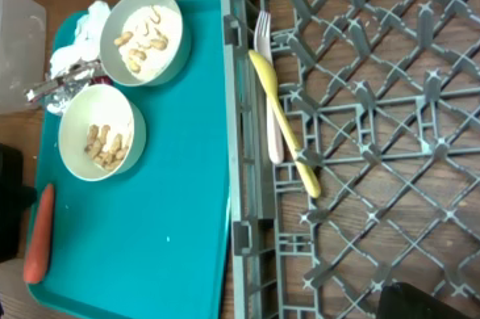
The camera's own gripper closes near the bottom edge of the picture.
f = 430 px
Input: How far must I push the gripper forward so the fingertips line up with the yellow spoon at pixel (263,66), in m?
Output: Still 0.338 meters.
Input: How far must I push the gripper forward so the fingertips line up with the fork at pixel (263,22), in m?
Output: Still 0.388 meters.
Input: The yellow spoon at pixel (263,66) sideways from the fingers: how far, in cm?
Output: Looks like 7.1 centimeters right.
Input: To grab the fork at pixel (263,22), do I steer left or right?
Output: Right, judging by the image.
